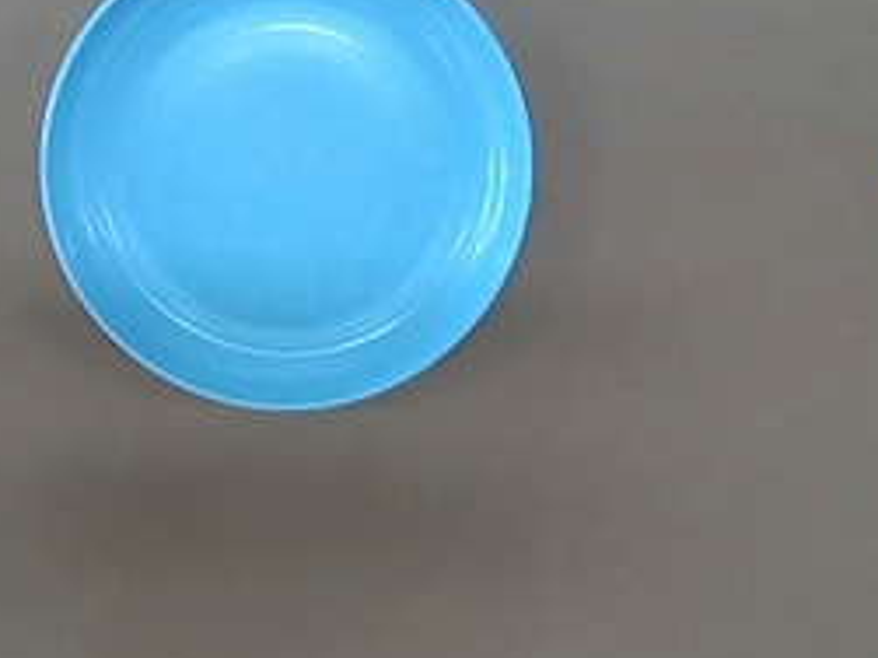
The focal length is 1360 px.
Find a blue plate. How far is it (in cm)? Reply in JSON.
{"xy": [288, 166], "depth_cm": 55.9}
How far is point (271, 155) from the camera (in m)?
0.56
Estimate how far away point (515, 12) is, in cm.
55.6
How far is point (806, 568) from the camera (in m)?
0.60
